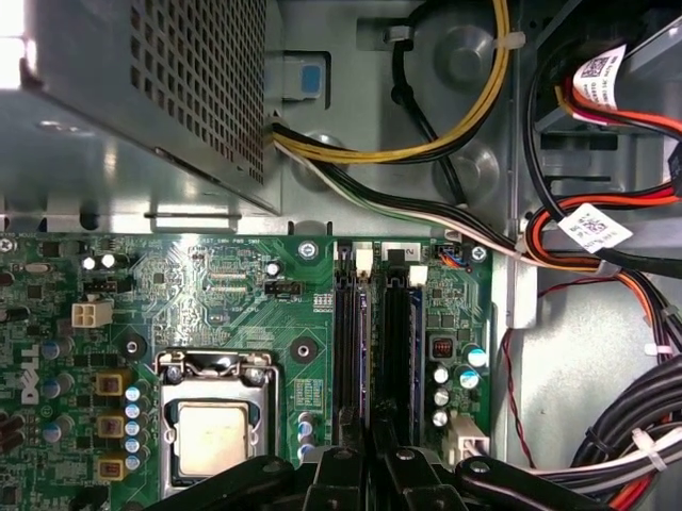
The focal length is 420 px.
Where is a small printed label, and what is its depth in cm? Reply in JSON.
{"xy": [595, 231], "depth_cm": 10.9}
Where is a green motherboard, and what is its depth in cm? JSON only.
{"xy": [96, 311], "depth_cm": 17.2}
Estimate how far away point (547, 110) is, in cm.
16.6
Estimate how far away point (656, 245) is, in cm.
10.0
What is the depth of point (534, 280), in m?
0.184
